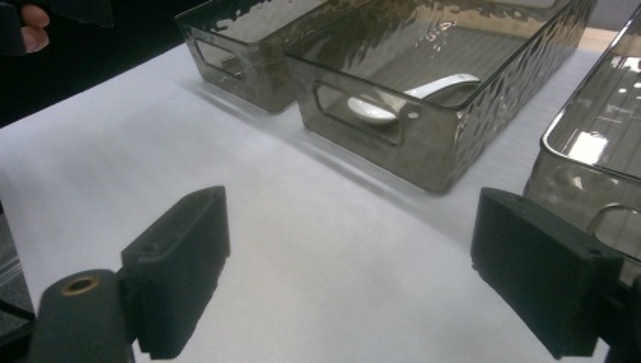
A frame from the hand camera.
[INFO] farther-by pixel (634,158) vs pixel (204,339): 3.8 cm
[INFO] nearer the camera, pixel (507,292) or pixel (425,197): pixel (507,292)
[INFO] distance from camera to pixel (505,106): 24.3 cm
[INFO] deeper of pixel (17,191) and pixel (356,173): pixel (17,191)
[INFO] pixel (356,173) to pixel (505,106) dist: 12.1 cm
